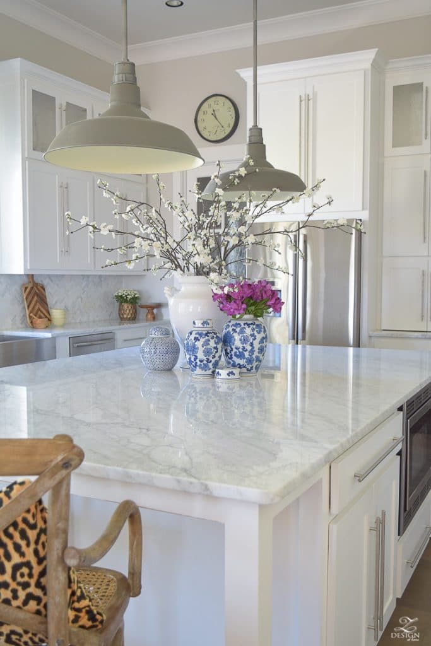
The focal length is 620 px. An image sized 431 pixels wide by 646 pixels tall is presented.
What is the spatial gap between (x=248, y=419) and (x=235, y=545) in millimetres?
496

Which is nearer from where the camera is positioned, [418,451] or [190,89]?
[418,451]

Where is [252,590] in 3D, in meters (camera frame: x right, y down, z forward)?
(0.07, 0.49, 1.14)

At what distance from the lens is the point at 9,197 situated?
4.10 metres

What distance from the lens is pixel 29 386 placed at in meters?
2.09

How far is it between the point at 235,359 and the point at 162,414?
651mm

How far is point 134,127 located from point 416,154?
10.2ft

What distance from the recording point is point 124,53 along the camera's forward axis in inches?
73.8

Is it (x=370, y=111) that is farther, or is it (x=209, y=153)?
(x=209, y=153)

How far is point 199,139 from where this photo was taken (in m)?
5.31

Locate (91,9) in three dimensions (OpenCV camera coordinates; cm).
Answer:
(-91, -231, 459)

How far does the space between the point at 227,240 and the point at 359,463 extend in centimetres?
106

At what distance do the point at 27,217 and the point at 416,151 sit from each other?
2.66m

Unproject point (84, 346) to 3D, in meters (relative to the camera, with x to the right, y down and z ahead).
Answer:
(-0.90, 0.16, 4.27)

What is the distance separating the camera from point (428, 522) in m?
2.77

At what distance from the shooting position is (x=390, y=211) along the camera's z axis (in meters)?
4.38

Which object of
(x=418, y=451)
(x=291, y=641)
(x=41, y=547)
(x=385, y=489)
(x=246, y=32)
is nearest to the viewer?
(x=41, y=547)

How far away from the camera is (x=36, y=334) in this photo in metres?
4.01

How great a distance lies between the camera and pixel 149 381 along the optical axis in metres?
2.20

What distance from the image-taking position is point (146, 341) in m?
2.47

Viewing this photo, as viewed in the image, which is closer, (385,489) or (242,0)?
(385,489)

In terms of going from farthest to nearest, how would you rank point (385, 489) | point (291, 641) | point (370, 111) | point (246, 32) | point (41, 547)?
point (246, 32) → point (370, 111) → point (385, 489) → point (291, 641) → point (41, 547)

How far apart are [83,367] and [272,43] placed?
354 centimetres
